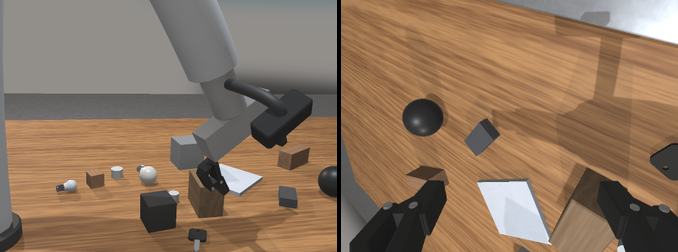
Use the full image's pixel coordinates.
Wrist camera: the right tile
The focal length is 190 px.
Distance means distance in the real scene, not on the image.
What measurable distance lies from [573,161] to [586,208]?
6.0 centimetres

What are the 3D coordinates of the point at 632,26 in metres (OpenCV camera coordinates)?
(0.400, -0.325, 0.632)

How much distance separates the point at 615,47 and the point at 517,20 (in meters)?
0.09

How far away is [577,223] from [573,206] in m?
0.02

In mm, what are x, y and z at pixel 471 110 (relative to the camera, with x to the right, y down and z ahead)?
(-53, -21, 270)

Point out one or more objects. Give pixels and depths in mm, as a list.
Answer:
- tile [515, 209]: 282 mm
- ball [422, 117]: 265 mm
- block [583, 223]: 164 mm

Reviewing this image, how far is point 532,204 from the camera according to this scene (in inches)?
10.15

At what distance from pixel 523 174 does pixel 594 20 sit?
2.202 feet

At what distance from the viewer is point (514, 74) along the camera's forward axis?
0.21 metres

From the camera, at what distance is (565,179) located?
224mm

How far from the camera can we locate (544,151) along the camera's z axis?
22.7 centimetres

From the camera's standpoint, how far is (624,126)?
170 mm

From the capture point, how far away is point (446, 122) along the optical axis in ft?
1.03

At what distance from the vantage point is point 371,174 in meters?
0.64

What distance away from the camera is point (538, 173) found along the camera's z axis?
0.24 metres
